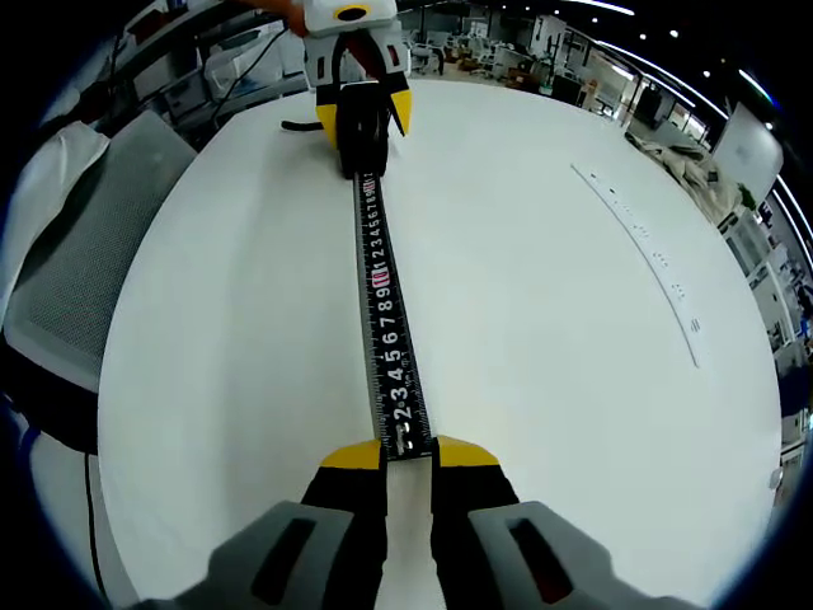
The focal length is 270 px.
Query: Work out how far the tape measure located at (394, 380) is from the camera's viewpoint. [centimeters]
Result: About 13.0 cm
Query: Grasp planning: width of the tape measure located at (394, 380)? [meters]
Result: About 0.025 m
